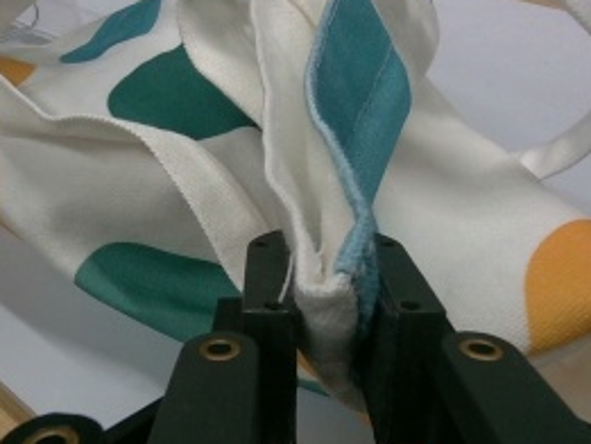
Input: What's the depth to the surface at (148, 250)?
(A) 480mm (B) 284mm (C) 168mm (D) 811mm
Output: (C) 168mm
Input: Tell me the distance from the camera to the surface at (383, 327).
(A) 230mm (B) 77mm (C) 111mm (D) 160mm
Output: (B) 77mm
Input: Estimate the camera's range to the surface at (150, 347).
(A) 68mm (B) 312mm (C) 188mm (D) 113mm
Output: (C) 188mm
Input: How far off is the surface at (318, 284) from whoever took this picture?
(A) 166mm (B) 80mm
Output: (B) 80mm
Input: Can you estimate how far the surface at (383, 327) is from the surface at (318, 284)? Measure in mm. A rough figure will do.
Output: 12mm.
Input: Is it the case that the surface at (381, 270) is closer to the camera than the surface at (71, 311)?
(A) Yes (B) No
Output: (A) Yes
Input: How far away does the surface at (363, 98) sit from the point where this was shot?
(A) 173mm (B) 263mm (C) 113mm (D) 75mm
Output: (C) 113mm
